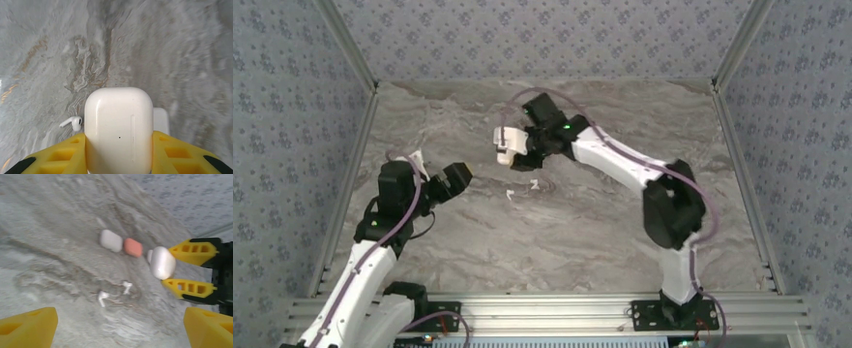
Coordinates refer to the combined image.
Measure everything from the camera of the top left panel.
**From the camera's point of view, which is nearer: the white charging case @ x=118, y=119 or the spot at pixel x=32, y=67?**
the white charging case @ x=118, y=119

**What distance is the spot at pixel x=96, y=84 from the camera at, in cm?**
24.3 cm

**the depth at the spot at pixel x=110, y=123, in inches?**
3.3 in

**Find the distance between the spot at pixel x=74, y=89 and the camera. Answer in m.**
0.232 m

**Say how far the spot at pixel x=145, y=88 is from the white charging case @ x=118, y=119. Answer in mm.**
189 mm

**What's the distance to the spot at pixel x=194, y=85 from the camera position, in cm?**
29.4 cm

